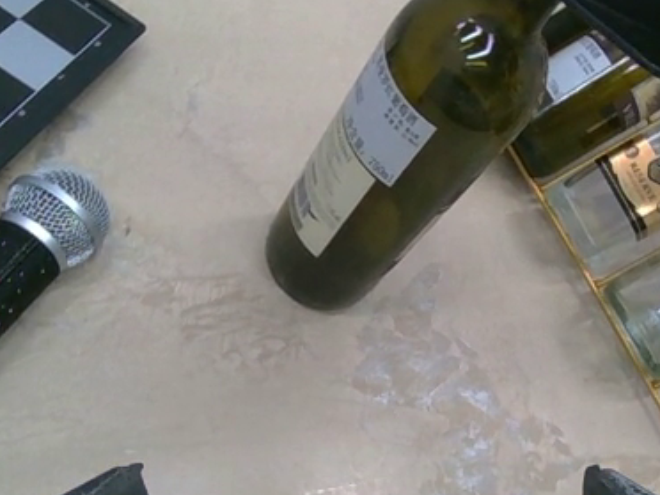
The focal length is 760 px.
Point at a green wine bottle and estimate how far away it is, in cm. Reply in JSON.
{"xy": [440, 100], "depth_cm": 31.5}
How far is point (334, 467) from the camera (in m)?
0.434
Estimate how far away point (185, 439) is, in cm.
40.2
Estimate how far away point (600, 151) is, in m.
0.549
